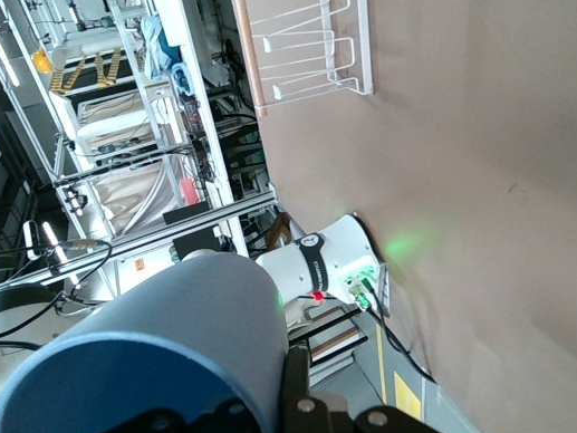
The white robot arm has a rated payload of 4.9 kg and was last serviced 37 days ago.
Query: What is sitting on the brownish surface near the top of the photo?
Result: A white wire rack is sitting on the brownish surface.
Query: Which of these is closer to the viewer: the spot at pixel (142, 345) or the spot at pixel (374, 5)?
Result: the spot at pixel (142, 345)
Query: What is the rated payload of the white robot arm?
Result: The white robot arm's rated payload is 4.9 kg.
Query: how far is it the spot at pixel (271, 255) to the cup at (147, 374)
Don't use digits.
Result: seventy-six centimetres
Query: Where along the depth axis is the spot at pixel (242, 397), counting from the camera? Don't use digits.
Result: eleven centimetres
Query: How far into the scene is the cup at (147, 374), counting from the camera? Don't use digits.
Result: nineteen centimetres
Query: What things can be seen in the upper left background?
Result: Metal framing, a yellow hard hat, blue cloth and cables.
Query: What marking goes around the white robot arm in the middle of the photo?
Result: A dark band with a round emblem goes around it.
